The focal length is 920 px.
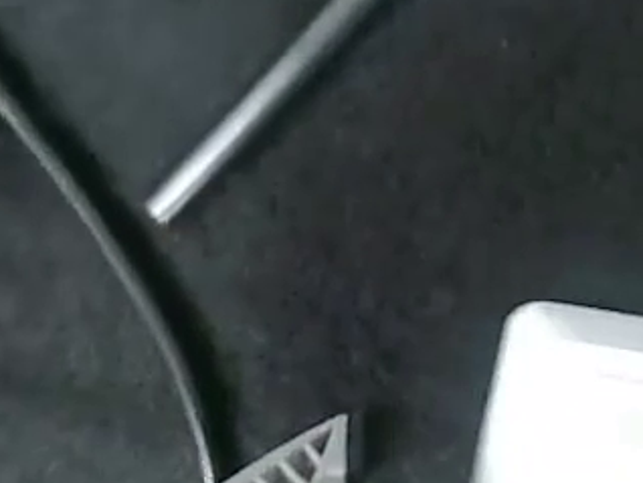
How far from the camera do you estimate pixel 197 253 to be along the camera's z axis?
12.0cm

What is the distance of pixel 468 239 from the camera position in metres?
0.113

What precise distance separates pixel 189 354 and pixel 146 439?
0.047ft

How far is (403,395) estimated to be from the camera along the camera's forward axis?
0.119m

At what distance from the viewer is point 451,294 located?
115mm

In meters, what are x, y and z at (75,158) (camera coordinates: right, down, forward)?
(-0.031, -0.010, 0.121)

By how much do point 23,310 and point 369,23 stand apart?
0.195ft

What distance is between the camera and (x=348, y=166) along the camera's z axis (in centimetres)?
11.4

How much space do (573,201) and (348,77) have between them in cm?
3.1

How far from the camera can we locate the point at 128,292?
123 mm

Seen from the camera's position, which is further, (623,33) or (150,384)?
(150,384)

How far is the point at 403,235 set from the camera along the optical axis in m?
0.115

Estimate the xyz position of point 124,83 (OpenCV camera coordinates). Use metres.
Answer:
(-0.024, -0.019, 0.117)

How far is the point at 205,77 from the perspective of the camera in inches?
4.54

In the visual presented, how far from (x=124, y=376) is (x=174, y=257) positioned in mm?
19

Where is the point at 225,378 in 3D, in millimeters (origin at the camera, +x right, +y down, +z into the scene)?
(-13, 18, 123)

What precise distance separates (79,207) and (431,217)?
0.145 feet

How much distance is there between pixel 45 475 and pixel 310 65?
6.8 centimetres

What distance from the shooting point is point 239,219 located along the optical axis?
0.388ft
